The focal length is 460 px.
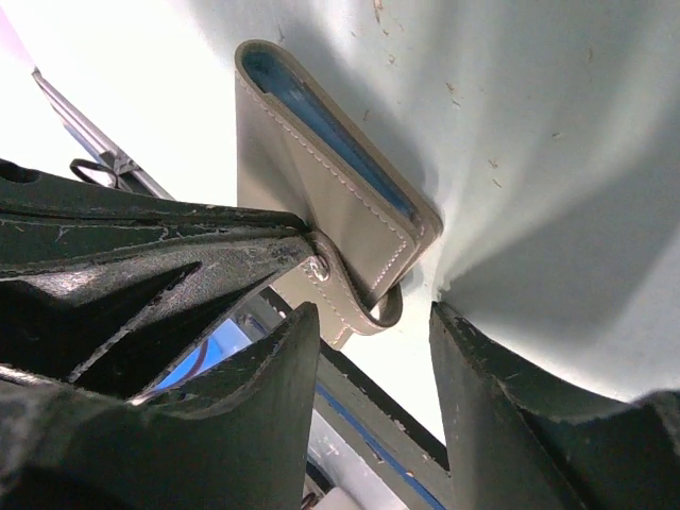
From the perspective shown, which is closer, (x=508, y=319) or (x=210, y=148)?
(x=508, y=319)

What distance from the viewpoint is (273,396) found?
8.6 centimetres

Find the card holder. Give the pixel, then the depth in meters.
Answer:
(327,181), 0.132 meters

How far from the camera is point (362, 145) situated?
127 mm

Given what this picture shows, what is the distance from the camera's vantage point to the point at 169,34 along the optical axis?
19.3 cm

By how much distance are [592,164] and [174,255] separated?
0.355 feet

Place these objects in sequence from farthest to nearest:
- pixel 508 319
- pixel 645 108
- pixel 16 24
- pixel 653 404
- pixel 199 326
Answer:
pixel 16 24 → pixel 199 326 → pixel 508 319 → pixel 645 108 → pixel 653 404

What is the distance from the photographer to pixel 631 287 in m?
0.085

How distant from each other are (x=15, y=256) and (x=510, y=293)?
0.392 feet

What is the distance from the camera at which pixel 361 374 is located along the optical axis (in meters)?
0.251

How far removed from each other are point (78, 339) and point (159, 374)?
0.027 m

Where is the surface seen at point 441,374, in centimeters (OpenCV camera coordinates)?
(2.9, 3.4, 12.9)

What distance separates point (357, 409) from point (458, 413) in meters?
0.199

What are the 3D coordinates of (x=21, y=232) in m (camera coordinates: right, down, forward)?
(-0.077, -0.006, 0.117)

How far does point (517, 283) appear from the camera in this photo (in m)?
0.110

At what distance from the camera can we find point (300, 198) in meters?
0.150

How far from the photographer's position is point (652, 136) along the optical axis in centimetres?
6.7

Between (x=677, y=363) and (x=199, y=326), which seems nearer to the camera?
(x=677, y=363)
